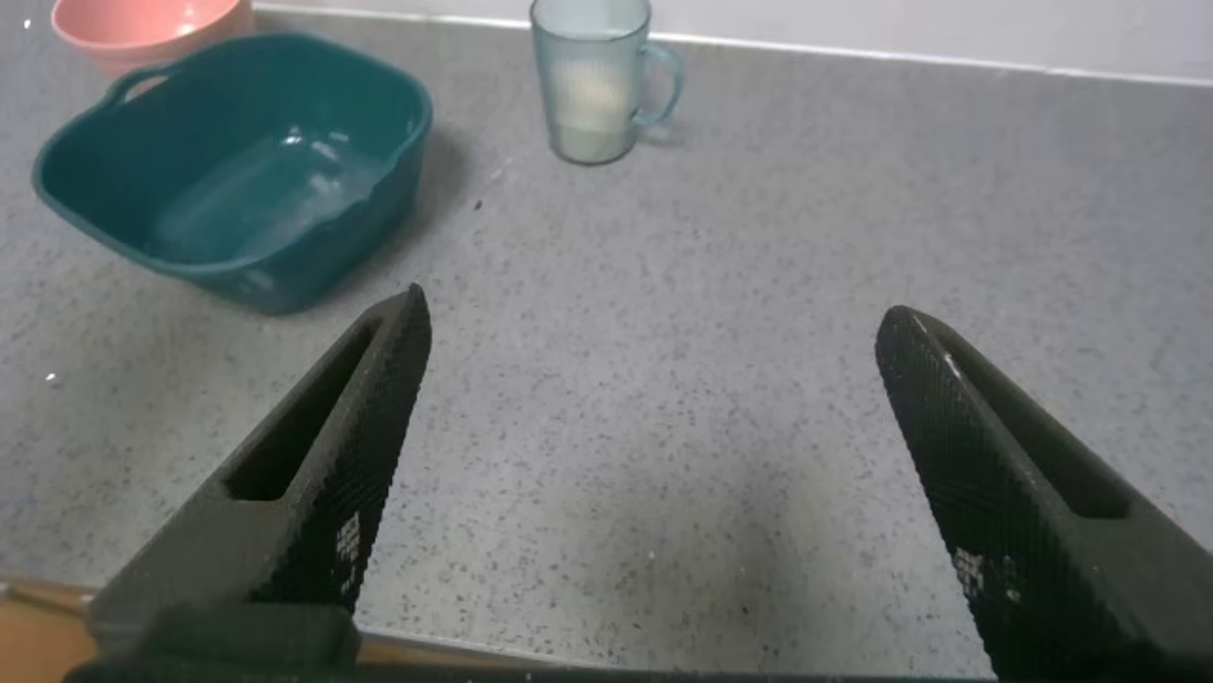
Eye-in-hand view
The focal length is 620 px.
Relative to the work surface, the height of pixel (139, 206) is 29 millimeters.
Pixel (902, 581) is 0 millimeters above the work surface.
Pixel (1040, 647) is 180 millimeters above the work surface.
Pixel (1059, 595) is 187 millimeters above the work surface.
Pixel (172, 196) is 23 millimeters above the work surface.
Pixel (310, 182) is 16 millimeters above the work surface.
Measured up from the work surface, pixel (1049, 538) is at 190 millimeters.
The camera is 259 millimeters above the work surface.
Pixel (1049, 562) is 188 millimeters above the work surface.
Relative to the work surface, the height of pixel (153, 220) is 19 millimeters.
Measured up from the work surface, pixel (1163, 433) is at 0 millimeters.
